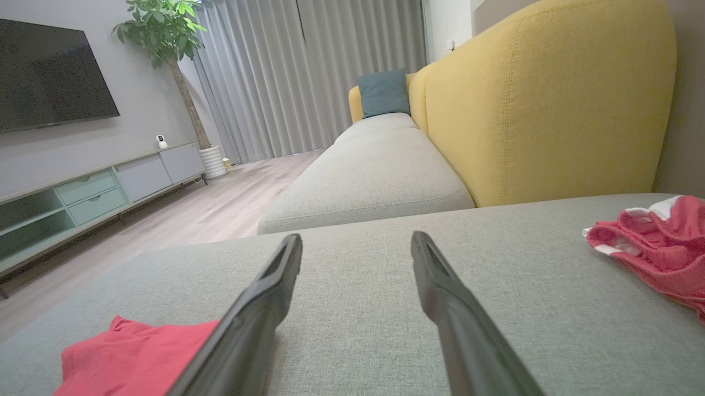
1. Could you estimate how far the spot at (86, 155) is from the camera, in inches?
82.3
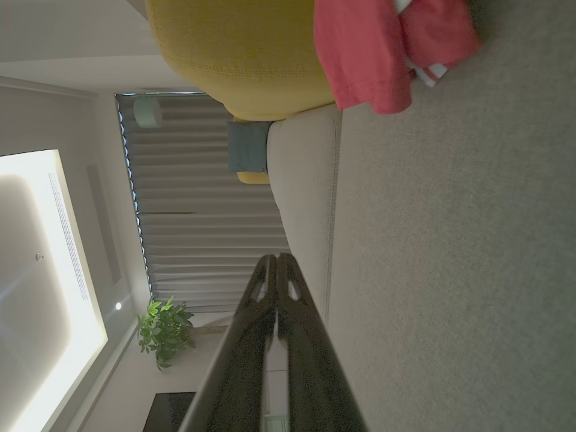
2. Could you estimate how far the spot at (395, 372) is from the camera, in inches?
9.2
